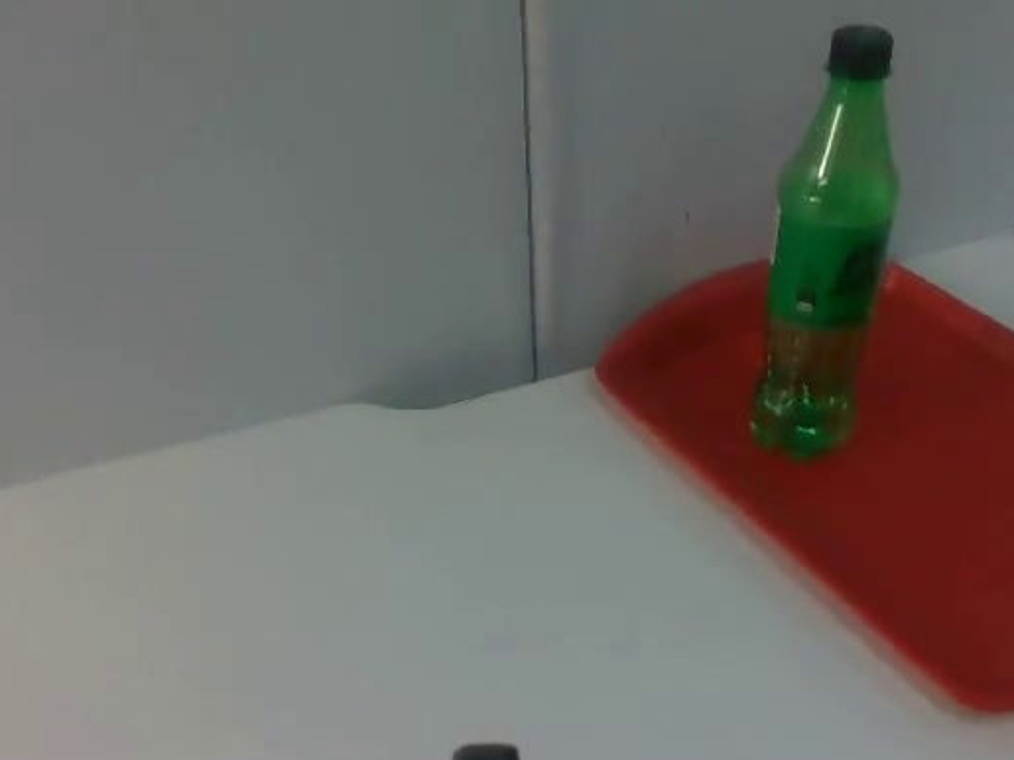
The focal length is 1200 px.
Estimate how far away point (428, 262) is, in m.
0.73
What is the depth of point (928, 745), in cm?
56.1
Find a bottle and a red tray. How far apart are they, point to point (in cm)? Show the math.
Bottle: at (837, 186), depth ≈ 60.8 cm
Red tray: at (991, 520), depth ≈ 67.4 cm
Gap across the image ≈ 19.7 cm
Depth gap = 67.4 - 60.8 = 6.6 cm
Distance = √(gap across the image² + depth gap²) = √(19.7² + 6.6²) = 20.8 cm
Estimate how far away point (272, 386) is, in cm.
74.1
